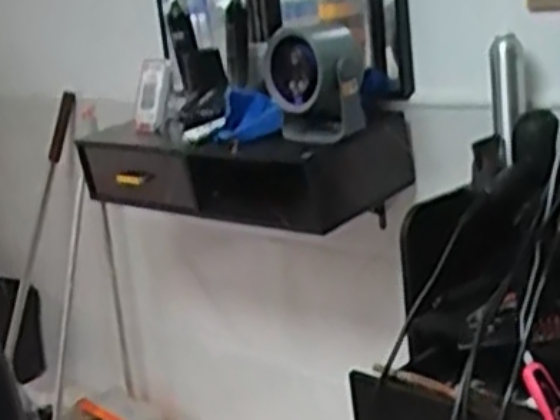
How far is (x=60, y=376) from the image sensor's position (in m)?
2.42

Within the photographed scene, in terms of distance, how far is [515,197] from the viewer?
123.5 centimetres

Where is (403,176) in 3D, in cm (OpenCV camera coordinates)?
(21.2, -5.8, 149.0)

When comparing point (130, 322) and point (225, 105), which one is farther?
point (130, 322)

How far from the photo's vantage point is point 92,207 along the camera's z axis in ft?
7.38

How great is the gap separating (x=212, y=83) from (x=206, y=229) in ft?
2.47

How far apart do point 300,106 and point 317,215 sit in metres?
0.18

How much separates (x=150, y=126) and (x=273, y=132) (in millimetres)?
384

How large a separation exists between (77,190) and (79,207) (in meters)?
0.05

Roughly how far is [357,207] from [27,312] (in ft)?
4.49

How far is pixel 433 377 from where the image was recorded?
1.24 meters

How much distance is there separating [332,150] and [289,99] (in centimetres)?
11.4

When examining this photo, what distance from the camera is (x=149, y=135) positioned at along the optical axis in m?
1.80

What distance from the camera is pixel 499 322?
116.5cm

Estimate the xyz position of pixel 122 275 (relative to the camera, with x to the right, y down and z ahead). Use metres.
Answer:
(-0.429, 0.177, 2.369)

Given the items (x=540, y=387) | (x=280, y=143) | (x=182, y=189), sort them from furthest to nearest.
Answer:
(x=182, y=189)
(x=280, y=143)
(x=540, y=387)

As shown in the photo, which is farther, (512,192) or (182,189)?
(182,189)

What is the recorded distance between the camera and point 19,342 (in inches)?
99.55

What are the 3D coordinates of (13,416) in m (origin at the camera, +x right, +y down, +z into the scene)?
(-0.422, 0.327, 1.380)

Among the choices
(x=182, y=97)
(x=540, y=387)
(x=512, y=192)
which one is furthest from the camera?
(x=182, y=97)

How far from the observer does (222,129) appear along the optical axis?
1.55m

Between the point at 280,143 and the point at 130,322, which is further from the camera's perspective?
the point at 130,322

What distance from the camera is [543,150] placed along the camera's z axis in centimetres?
119.8
